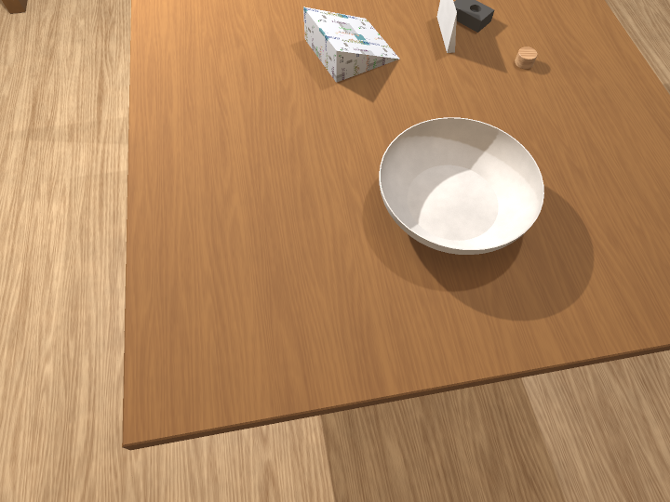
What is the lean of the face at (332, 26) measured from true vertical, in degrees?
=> 63
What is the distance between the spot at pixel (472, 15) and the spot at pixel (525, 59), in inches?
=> 5
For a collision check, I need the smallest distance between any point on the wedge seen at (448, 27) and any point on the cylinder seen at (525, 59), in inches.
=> 4
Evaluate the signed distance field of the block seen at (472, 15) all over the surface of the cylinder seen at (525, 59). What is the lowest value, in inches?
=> 3
